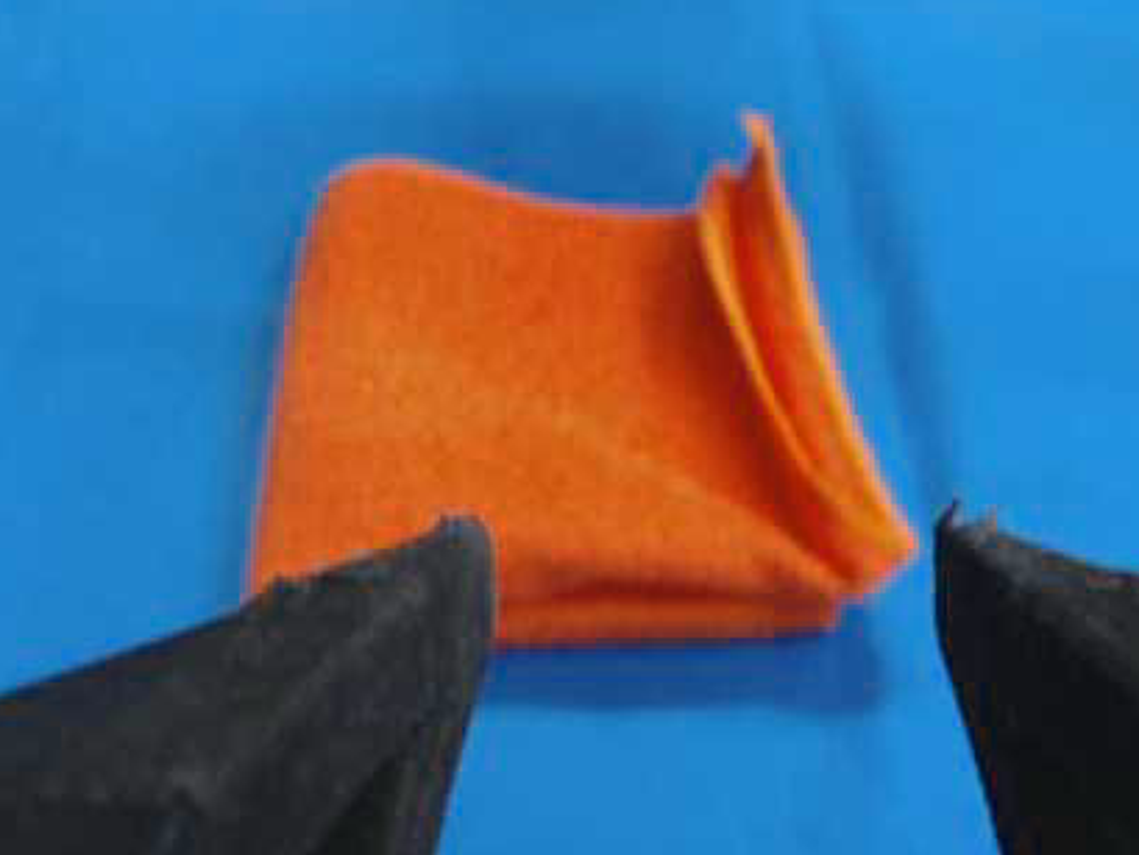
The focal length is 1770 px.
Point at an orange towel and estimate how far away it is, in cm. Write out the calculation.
Position in the image: (550, 408)
Endpoints: (270, 436), (837, 367)
Apparent size = √((837 − 270)² + (436 − 367)²) = 571 px
True size ≈ 13.6 cm
Depth = focal length × true size ÷ apparent size = 1770 × 13.6 ÷ 571 = 42.2 cm
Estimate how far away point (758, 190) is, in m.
0.45
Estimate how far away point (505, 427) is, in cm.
43.0
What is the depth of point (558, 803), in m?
0.38
